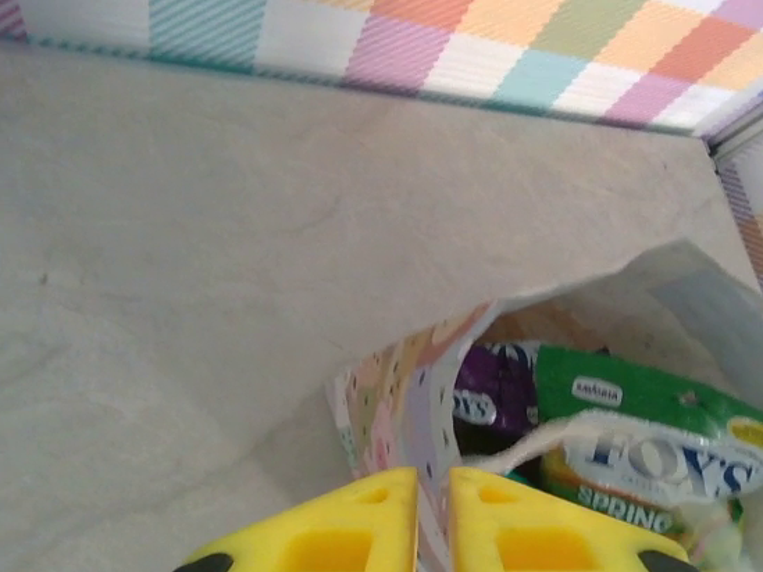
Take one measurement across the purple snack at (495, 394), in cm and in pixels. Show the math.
Physical span: about 4.5 cm
Edges: (495, 429), (496, 344)
Apparent span = sqrt((496 - 495)^2 + (429 - 344)^2) = 85 px
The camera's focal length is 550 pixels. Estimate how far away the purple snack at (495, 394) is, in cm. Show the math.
Distance from the camera = focal length * physical span / apparent span = 550 * 4.5 / 85 = 29.1 cm
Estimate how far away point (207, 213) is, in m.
0.44
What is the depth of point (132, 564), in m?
0.34
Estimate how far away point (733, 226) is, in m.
0.75
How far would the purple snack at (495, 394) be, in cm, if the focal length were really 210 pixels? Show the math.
Distance from the camera = focal length * physical span / apparent span = 210 * 4.5 / 85 = 11.1 cm
